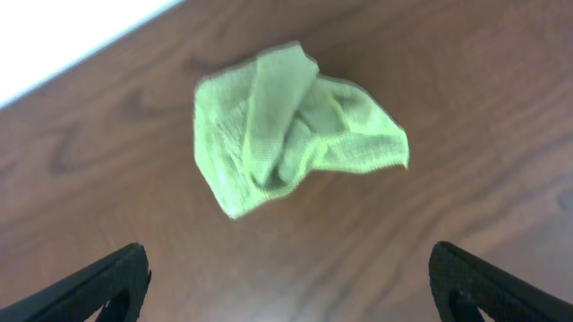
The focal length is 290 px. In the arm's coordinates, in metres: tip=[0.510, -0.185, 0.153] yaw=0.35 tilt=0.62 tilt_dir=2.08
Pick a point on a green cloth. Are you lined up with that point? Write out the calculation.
Green cloth: at (289, 122)
Going straight down, the gripper lands at: (305, 234)
Offset right in the image ≈ -0.007 m
Offset up in the image ≈ 0.079 m
Image right, in the arm's axes = (cos(yaw), sin(yaw)) = (cos(0.35), sin(0.35)) = (0.939, 0.343)
Image up, in the arm's axes = (-sin(yaw), cos(yaw)) = (-0.343, 0.939)
Move = offset right × image right + offset up × image up = -0.007 × (0.939, 0.343) + 0.079 × (-0.343, 0.939) = (-0.034, 0.072) m
Target = tip + move = (0.510, -0.185) + (-0.034, 0.072) = (0.476, -0.113) m
Distance to move = √((-0.034)² + 0.072²) = 0.080 m
Lined up (within 0.02 m)? 0.080 ≥ 0.02, so no
